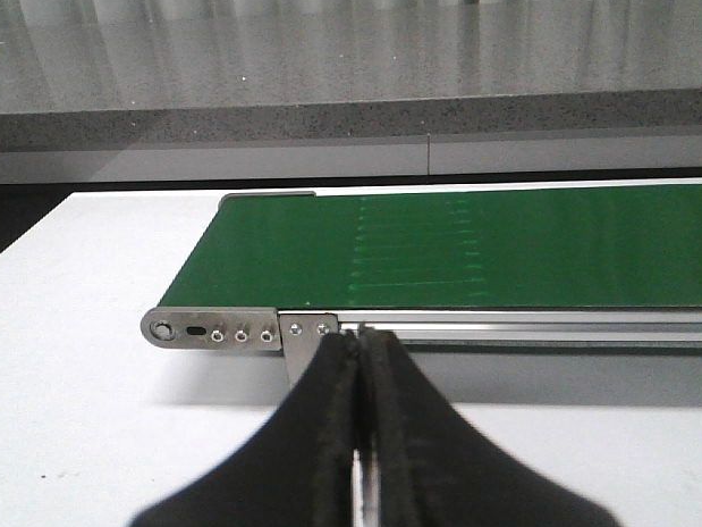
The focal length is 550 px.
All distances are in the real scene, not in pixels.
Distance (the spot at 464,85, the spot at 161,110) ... 13 inches
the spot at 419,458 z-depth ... 3 inches
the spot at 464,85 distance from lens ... 23 inches
